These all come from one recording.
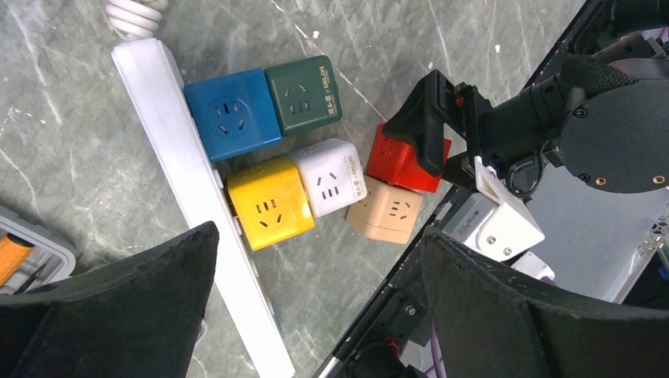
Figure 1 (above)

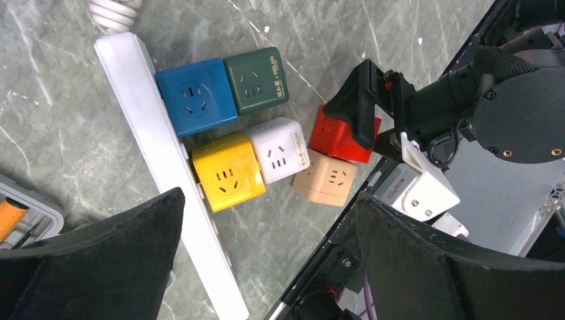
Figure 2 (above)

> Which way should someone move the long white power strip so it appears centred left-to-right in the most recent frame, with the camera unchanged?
right
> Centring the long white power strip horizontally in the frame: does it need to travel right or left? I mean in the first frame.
right
